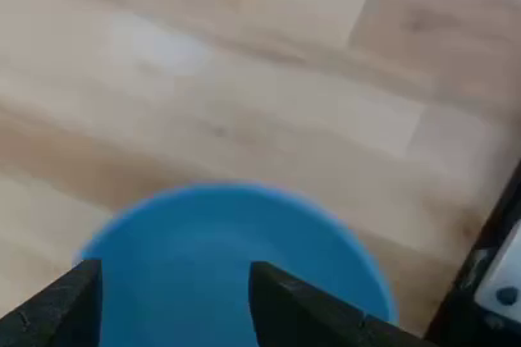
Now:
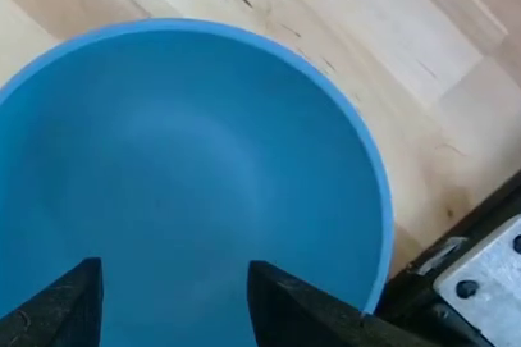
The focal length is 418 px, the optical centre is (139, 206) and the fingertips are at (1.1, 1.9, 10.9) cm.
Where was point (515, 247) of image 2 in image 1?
out of view
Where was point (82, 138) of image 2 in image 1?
[142, 272]
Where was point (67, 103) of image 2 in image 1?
[125, 256]
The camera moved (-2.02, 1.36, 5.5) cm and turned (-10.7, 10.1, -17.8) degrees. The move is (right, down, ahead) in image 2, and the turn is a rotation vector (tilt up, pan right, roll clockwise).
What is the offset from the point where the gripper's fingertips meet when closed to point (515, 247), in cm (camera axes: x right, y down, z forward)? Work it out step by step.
Match in image 1: out of view, so can't triangulate
Depth ≈ 18.2 cm
Right of the camera ≈ 16.6 cm
Down from the camera ≈ 1.8 cm
Offset = (right, down, depth) − fingertips = (16.6, 1.8, 18.2) − (1.1, 1.9, 10.9) = (15.5, -0.1, 7.3) cm
Between the fingers? no
